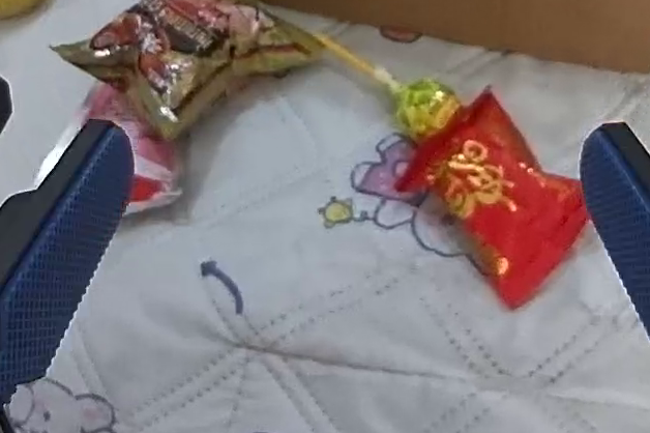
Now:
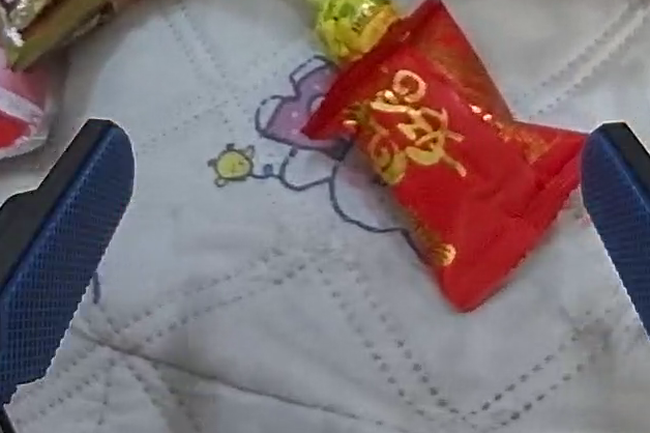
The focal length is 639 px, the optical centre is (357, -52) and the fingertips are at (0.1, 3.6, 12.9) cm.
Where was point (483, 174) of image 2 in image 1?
[528, 209]
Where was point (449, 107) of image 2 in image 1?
[504, 164]
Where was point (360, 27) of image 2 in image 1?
[435, 111]
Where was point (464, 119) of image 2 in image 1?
[514, 172]
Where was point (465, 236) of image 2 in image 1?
[514, 253]
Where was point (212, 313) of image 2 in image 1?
[332, 315]
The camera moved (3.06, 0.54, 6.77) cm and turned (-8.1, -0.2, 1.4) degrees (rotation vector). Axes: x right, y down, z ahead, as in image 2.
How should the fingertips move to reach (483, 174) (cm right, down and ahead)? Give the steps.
In image 1: (528, 209)
Lens distortion: too large to triangulate
Depth by eye ≈ 13.7 cm
Right of the camera ≈ 2.9 cm
Down from the camera ≈ 5.1 cm
Offset = (right, down, depth) − fingertips = (2.9, 5.1, 13.7) − (0.1, 3.6, 12.9) = (2.8, 1.5, 0.8) cm
Between the fingers? maybe
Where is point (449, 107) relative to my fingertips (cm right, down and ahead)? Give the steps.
In image 1: (504, 164)
Lens distortion: too large to triangulate
Depth by eye ≈ 14.5 cm
Right of the camera = (x − centre x) × depth ÷ focal length = (449 − 357) × 14.5 ÷ 639 = 2.1 cm
Down from the camera = (y − centre y) × depth ÷ focal length = (107 − (-52)) × 14.5 ÷ 639 = 3.6 cm
Offset = (right, down, depth) − fingertips = (2.1, 3.6, 14.5) − (0.1, 3.6, 12.9) = (2.0, 0.0, 1.6) cm
Between the fingers? no
